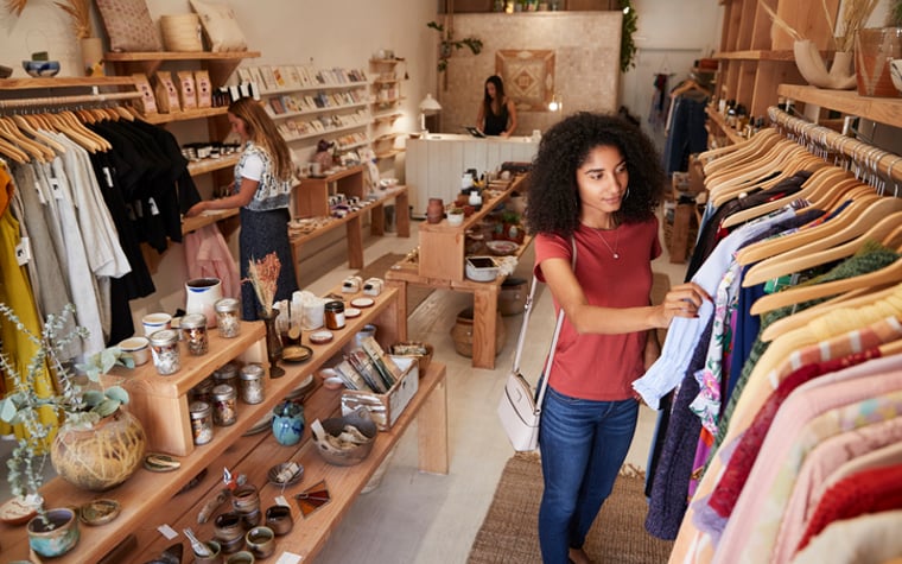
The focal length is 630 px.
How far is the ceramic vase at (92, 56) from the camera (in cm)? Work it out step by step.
Endpoints: (90, 37), (95, 76)
Physical size ≈ 23.3 cm
Apparent size = √((95 − 90)² + (76 − 37)²) = 39 px
Depth = focal length × physical size ÷ apparent size = 630 × 23.3 ÷ 39 = 376.4 cm
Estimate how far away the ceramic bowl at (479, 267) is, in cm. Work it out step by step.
Endpoints: (464, 269), (499, 269)
Physical size ≈ 23.6 cm
Apparent size = 499 − 464 = 35 px
Depth = focal length × physical size ÷ apparent size = 630 × 23.6 ÷ 35 = 424.8 cm
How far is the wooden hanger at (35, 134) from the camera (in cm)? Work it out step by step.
Endpoints: (13, 116), (64, 150)
Physical size ≈ 30.0 cm
Apparent size = √((64 − 13)² + (150 − 116)²) = 61 px
Depth = focal length × physical size ÷ apparent size = 630 × 30.0 ÷ 61 = 309.8 cm
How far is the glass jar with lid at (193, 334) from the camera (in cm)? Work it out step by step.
Endpoints: (192, 313), (196, 356)
Physical size ≈ 12.1 cm
Apparent size = √((196 − 192)² + (356 − 313)²) = 43 px
Depth = focal length × physical size ÷ apparent size = 630 × 12.1 ÷ 43 = 177.3 cm
